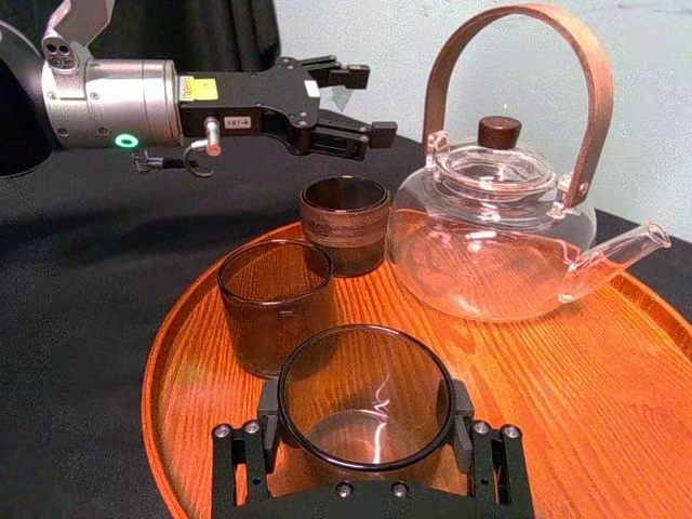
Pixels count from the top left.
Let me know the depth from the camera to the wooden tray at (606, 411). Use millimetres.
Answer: The wooden tray at (606, 411) sits about 230 millimetres away.
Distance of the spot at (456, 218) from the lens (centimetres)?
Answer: I'd estimate 27.3 centimetres.
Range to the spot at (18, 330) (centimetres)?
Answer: 30.3 centimetres.
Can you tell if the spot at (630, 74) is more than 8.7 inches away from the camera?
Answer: Yes.
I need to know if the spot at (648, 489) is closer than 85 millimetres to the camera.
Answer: No.
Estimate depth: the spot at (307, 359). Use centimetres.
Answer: Depth: 18.2 centimetres.
